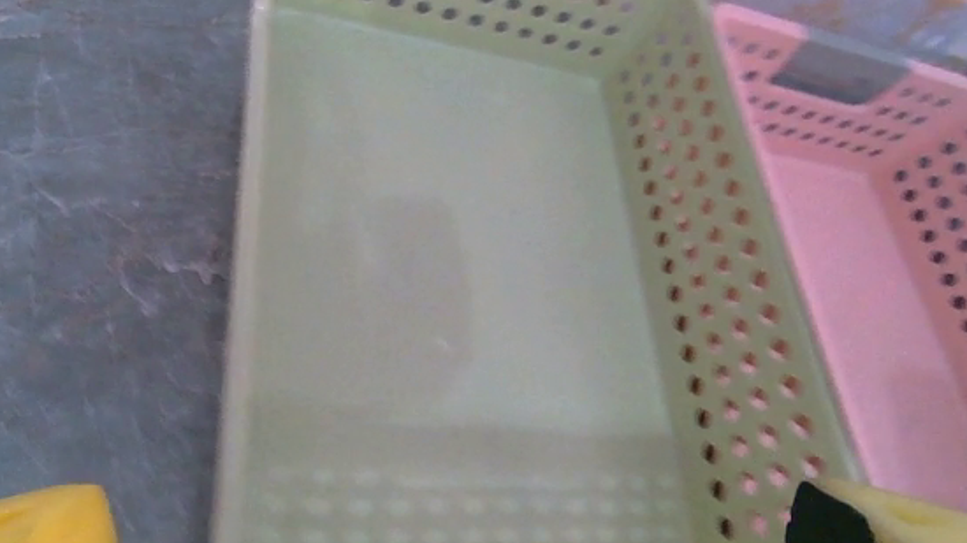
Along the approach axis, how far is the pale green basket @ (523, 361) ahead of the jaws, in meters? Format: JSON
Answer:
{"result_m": 0.183}
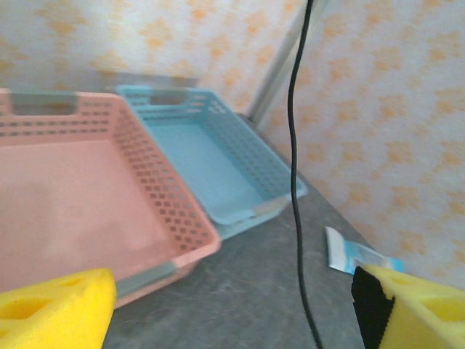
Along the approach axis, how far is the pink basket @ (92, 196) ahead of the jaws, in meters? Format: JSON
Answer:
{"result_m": 0.261}
